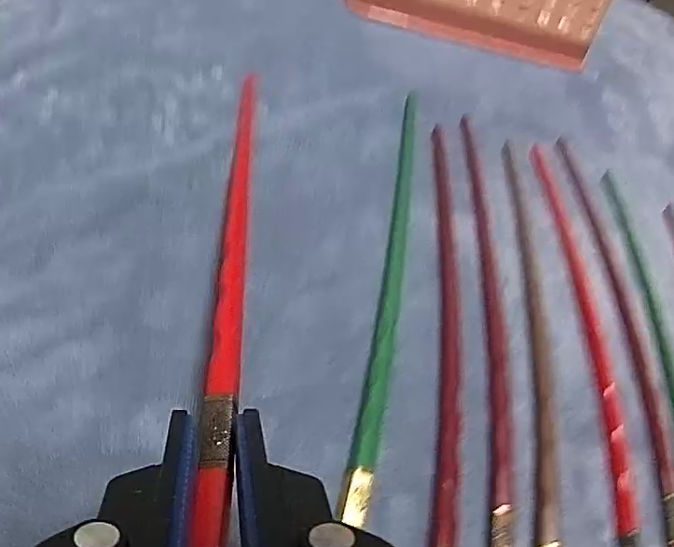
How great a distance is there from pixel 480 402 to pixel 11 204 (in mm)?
197

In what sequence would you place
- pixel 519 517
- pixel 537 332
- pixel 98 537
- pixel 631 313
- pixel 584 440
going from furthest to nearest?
1. pixel 631 313
2. pixel 537 332
3. pixel 584 440
4. pixel 519 517
5. pixel 98 537

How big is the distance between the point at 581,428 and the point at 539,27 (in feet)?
0.901

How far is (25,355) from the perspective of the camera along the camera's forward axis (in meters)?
0.168

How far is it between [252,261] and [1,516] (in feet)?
0.412

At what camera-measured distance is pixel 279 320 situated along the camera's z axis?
0.200 m

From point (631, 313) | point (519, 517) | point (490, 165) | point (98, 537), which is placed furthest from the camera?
point (490, 165)

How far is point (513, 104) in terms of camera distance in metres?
0.324

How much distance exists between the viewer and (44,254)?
192 mm

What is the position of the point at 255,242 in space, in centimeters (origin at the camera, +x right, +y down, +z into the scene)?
(-3.1, -1.2, 21.7)

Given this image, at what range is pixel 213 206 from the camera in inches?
8.79

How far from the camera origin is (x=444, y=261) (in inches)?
9.13

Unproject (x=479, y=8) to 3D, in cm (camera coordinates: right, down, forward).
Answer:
(10.1, -17.1, 34.3)

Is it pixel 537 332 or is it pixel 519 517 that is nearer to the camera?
pixel 519 517

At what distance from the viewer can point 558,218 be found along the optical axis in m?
0.268

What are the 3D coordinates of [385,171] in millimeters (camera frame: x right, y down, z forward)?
(23, -46, 258)

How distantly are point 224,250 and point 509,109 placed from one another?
202 mm

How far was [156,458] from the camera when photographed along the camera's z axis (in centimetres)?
16.0

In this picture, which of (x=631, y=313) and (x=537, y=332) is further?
(x=631, y=313)

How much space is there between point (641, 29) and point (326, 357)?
526 mm

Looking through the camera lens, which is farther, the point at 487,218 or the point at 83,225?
the point at 487,218

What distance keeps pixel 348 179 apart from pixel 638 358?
15.3cm

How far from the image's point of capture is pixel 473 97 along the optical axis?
317 mm
